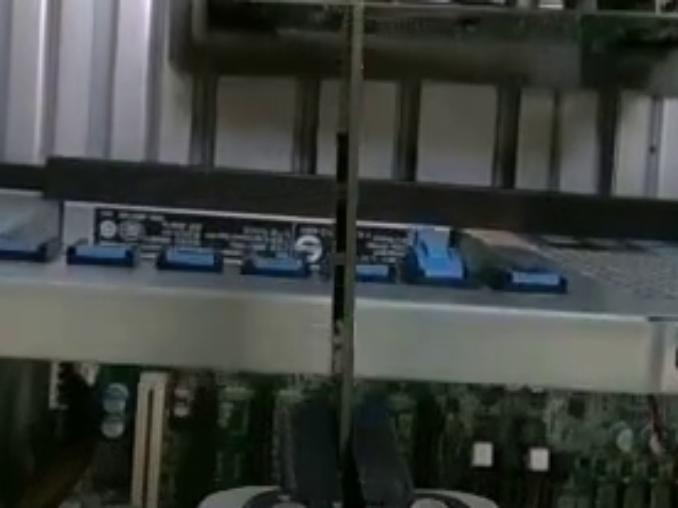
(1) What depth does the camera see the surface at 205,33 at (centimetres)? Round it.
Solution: 34
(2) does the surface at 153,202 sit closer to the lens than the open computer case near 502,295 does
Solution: no
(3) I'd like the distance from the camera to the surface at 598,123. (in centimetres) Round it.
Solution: 39
